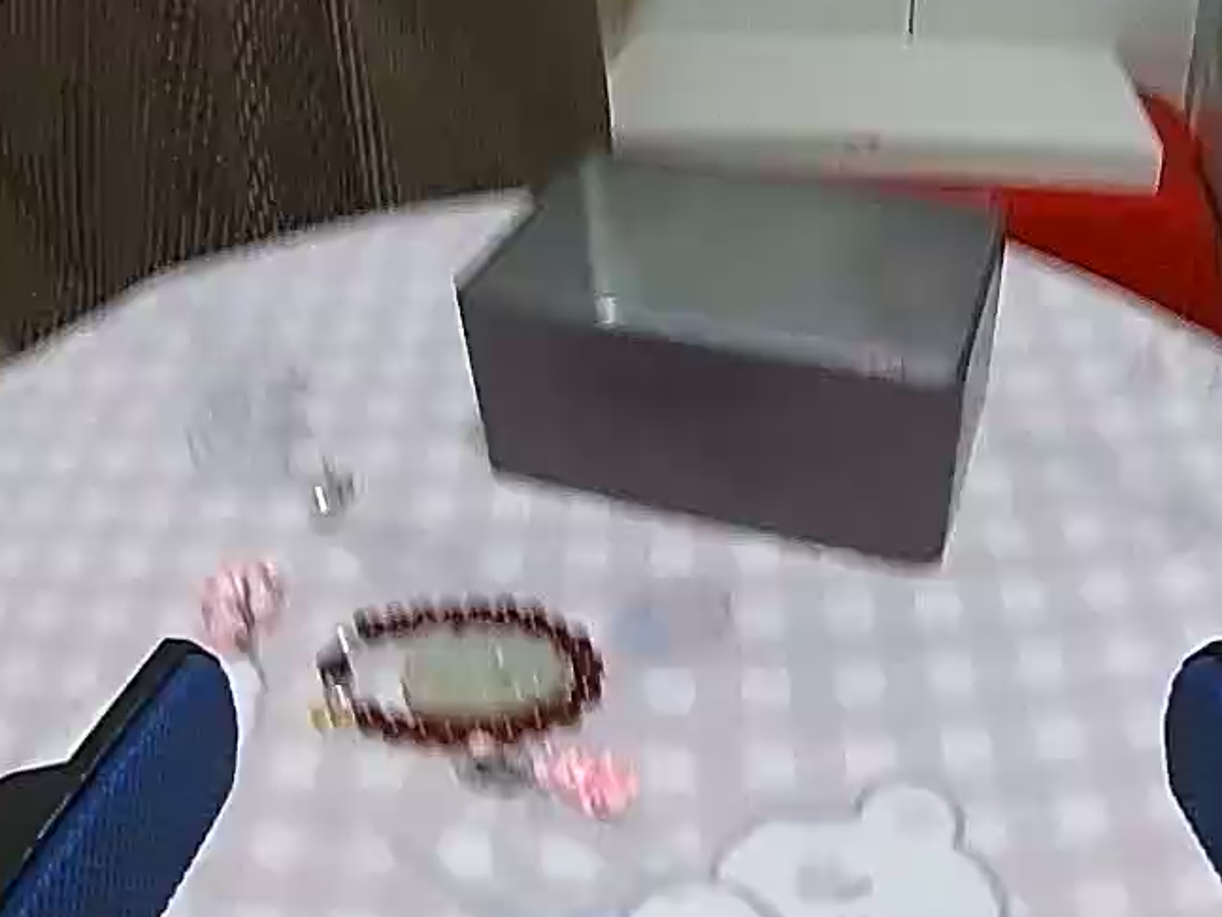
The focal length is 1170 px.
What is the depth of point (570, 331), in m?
0.312
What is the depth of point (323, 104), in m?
0.743
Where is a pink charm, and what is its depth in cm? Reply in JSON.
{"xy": [244, 593], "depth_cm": 32.1}
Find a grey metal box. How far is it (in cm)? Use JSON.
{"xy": [757, 353], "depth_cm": 29.5}
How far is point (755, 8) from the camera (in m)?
1.471
